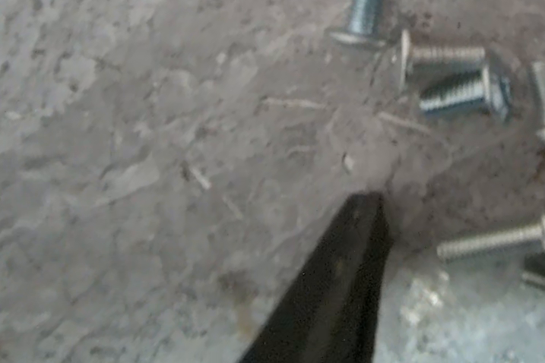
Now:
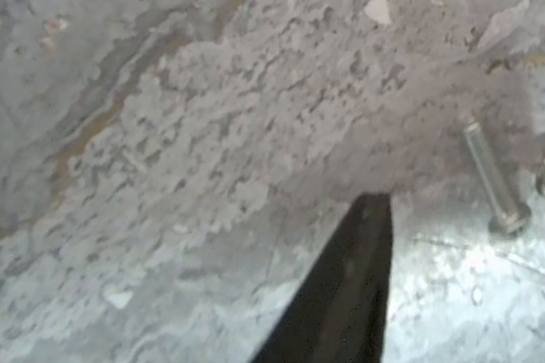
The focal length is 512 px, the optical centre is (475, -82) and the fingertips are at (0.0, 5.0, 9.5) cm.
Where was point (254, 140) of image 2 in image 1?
[70, 10]
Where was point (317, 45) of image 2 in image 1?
out of view
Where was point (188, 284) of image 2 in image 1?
[33, 173]
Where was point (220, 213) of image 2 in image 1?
[50, 94]
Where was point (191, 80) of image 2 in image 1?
out of view
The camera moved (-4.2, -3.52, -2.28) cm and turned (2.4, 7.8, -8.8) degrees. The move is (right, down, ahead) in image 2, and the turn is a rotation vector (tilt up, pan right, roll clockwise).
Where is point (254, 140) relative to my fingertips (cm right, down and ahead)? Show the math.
Match in image 1: (70, 10)
Lens distortion: small
With the camera's turn undone = (70, 10) rotated by (-2.4, -7.8, 8.8) degrees = (-74, -32)
Parallax in x = -74 - 254 = -328 px
Pixels from centre = -74 - 475 = -549 px
Depth = (focal length × move right - pixels from centre × move ahead) / parallax = (512 × (-4.2) - (-549) × (-2.28)) / (-328) = (-2150.4 - 1251.72) / (-328) = -3402.12 / (-328) = 10.4 cm
Right of the camera ≈ -4.5 cm
Down from the camera ≈ 4.2 cm
Offset = (right, down, depth) - fingertips = (-4.5, 4.2, 10.4) - (0.0, 5.0, 9.5) = (-4.5, -0.8, 0.9) cm
Would the fingertips close on that exact spot? maybe
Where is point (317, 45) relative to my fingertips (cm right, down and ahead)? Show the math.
Match in image 1: out of view, so can't triangulate
Depth ≈ 10.5 cm
Right of the camera ≈ -3.2 cm
Down from the camera ≈ 2.4 cm
Offset = (right, down, depth) - fingertips = (-3.2, 2.4, 10.5) - (0.0, 5.0, 9.5) = (-3.2, -2.6, 1.0) cm
Would the fingertips close on that exact spot? no
